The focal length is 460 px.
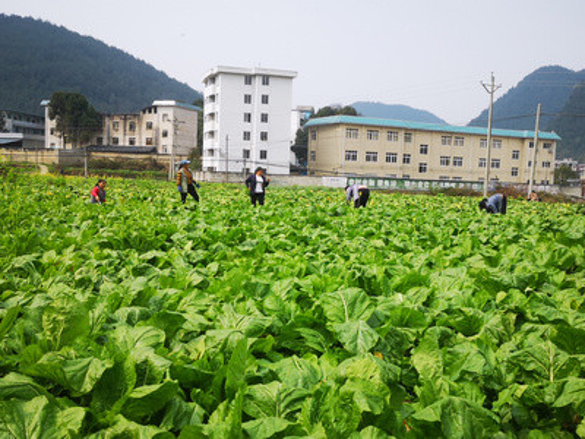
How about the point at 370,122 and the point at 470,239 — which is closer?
the point at 470,239

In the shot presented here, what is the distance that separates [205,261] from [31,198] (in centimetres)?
927

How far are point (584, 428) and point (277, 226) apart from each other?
5.83 m

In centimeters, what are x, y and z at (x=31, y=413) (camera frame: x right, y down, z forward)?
(-82, 61, 150)

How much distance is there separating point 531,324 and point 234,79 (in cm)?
6203

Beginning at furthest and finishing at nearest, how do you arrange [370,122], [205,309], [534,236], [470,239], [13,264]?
[370,122], [534,236], [470,239], [13,264], [205,309]

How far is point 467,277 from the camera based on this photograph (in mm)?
3509

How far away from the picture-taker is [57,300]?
2132 mm

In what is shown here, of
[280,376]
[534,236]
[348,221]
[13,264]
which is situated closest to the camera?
[280,376]

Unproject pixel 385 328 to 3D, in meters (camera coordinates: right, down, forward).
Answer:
(0.46, 0.54, 2.28)

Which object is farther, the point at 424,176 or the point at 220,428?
the point at 424,176

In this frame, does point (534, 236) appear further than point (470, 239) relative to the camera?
Yes

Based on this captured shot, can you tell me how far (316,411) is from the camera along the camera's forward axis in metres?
1.61

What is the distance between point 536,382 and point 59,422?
1.89 metres

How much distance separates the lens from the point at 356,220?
8.90 meters

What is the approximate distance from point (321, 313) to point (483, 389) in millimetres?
937

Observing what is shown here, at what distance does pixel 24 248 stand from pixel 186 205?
6759 millimetres

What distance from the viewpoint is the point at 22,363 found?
5.88ft

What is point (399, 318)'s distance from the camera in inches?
99.2

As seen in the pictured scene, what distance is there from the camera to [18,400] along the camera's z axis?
1516 millimetres

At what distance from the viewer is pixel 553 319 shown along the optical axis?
261 cm

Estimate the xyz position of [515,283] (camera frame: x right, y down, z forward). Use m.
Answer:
(1.62, 0.46, 3.27)

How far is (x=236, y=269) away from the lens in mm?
3556
